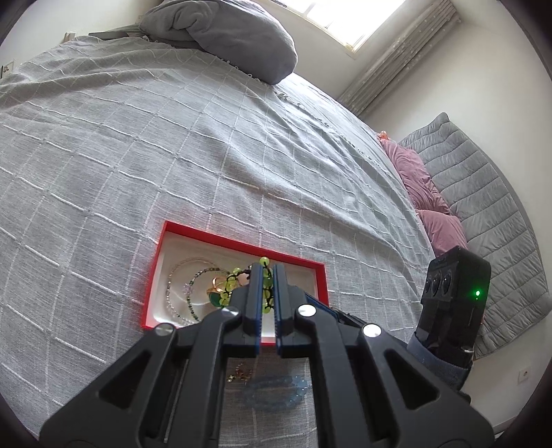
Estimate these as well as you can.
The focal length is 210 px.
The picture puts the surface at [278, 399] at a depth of 17.3 centimetres.
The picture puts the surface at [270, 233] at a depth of 30.0 centimetres.
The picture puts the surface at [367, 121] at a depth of 220.3 centimetres.
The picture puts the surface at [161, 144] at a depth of 27.7 centimetres.
